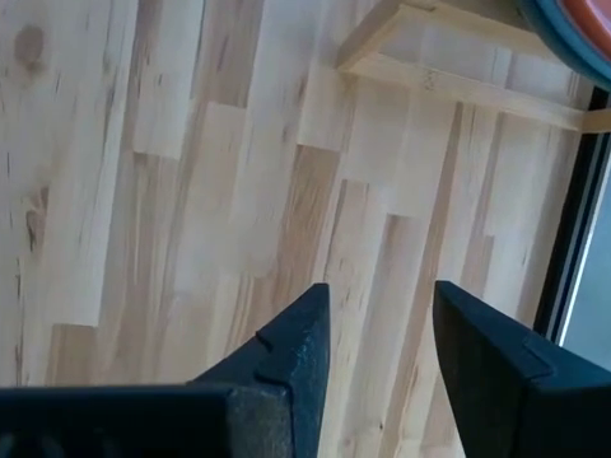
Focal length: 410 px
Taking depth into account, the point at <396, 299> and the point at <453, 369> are 30.3 cm apart.
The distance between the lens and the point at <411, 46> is 34.5 cm.
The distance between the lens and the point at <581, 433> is 4.7 cm.
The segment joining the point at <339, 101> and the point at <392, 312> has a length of 19.7 cm.
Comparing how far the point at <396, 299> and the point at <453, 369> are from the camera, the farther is the point at <396, 299>.
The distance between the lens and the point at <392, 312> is 38.4 cm.
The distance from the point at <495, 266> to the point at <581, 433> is 37.7 cm.
